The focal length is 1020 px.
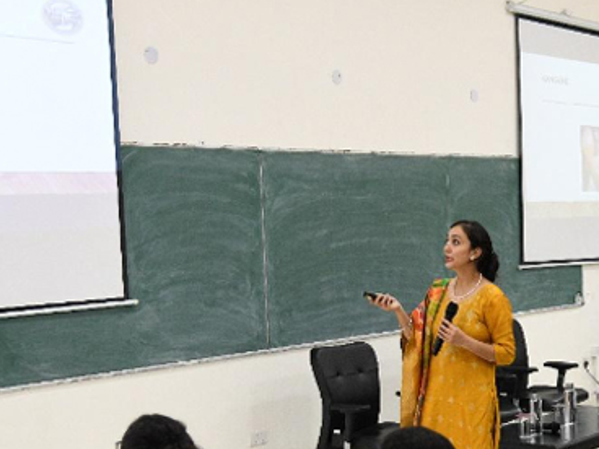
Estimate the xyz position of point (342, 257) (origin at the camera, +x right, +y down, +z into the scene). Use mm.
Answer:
(253, 195, 5963)

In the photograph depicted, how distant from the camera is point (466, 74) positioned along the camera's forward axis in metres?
6.76

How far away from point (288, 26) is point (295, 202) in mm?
968

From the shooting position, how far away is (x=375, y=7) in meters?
6.20

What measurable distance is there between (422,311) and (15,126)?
1995mm

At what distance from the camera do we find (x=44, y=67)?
4.81 m

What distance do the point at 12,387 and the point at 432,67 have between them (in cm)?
331

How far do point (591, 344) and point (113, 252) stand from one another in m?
4.26

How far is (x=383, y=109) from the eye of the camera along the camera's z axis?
624 centimetres

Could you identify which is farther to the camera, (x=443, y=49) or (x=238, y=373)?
(x=443, y=49)

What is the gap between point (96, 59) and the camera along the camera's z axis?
196 inches

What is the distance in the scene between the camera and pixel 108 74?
502 cm

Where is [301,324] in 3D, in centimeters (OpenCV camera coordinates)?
(2, 56, 576)

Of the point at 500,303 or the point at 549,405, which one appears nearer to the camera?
the point at 500,303

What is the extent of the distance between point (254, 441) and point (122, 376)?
35.6 inches

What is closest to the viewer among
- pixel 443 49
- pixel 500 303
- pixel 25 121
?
pixel 500 303

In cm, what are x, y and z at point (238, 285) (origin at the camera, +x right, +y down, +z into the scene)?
(-32, 32, 547)

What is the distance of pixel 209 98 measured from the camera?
5408 millimetres

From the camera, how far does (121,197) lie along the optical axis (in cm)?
504

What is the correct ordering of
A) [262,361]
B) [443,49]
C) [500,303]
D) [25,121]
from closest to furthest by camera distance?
1. [500,303]
2. [25,121]
3. [262,361]
4. [443,49]

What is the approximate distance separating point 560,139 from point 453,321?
155 inches

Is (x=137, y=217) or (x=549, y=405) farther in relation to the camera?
(x=549, y=405)

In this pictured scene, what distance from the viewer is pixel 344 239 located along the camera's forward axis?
5.98 meters
